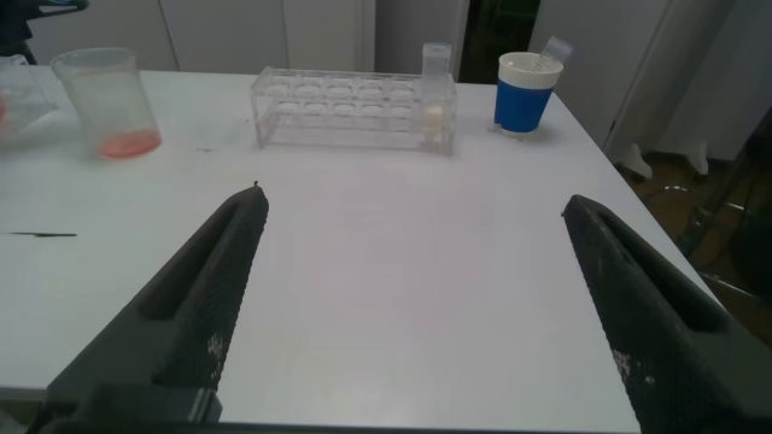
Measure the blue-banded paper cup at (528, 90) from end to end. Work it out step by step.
Physical span ≈ 10.2 cm
Endpoints: (525, 131), (532, 53)
Apparent span = √((532 − 525)² + (131 − 53)²) = 78 px
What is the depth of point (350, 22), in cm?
103.4
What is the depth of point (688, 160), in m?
1.863
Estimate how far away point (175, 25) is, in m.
1.296
